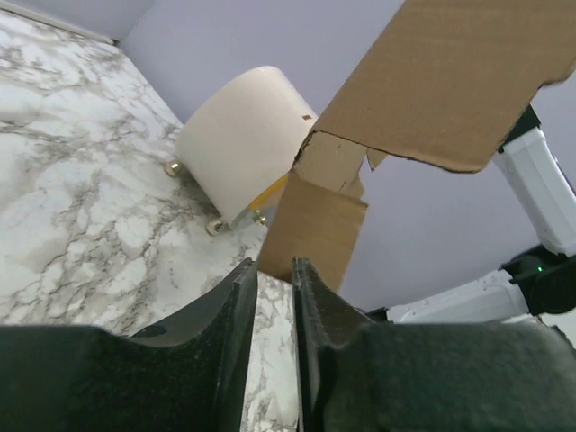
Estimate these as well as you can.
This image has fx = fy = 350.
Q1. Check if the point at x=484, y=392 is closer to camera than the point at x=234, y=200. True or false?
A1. True.

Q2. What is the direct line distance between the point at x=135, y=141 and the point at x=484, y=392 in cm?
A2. 62.8

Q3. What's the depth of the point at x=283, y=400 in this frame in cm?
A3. 48.1

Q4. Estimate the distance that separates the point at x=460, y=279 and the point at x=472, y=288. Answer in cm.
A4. 32.8

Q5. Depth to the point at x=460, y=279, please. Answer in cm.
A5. 84.2

